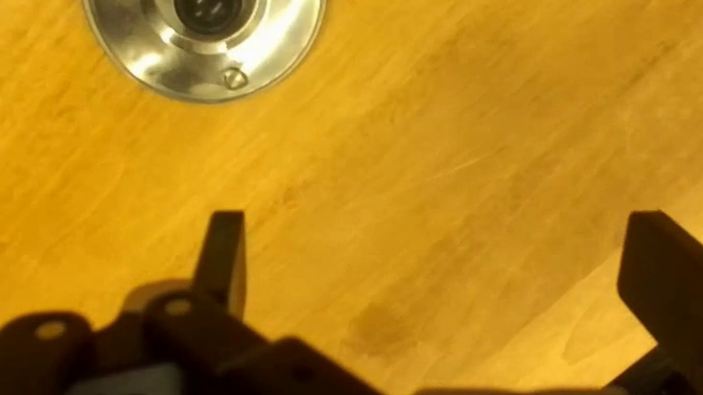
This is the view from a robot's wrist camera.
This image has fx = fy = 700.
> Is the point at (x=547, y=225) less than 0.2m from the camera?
nope
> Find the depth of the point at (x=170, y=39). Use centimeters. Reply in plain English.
The point at (x=170, y=39) sits 26.8cm from the camera.
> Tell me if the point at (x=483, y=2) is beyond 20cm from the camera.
yep
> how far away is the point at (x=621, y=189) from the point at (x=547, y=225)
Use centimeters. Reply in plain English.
The straight-line distance between the point at (x=547, y=225) and the point at (x=621, y=189) is 4.0cm.
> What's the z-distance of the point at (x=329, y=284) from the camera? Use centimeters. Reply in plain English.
In this image, the depth of the point at (x=329, y=284) is roughly 35.1cm.
